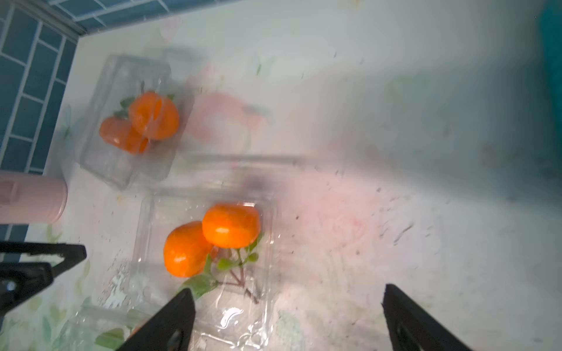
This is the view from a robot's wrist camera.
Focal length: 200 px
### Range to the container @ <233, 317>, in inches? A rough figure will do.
approximately 10 inches

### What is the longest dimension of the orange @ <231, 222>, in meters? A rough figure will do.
approximately 0.06 meters

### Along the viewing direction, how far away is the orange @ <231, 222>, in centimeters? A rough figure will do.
approximately 21 centimeters

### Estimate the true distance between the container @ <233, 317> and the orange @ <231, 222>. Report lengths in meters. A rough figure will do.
approximately 0.13 meters

